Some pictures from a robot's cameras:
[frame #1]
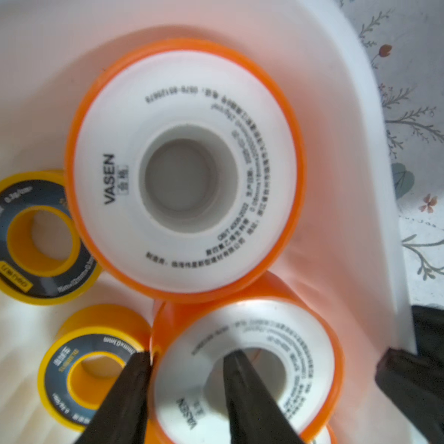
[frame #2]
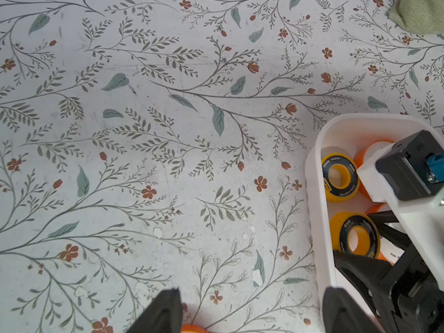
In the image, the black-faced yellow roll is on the right.
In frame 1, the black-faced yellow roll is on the left.
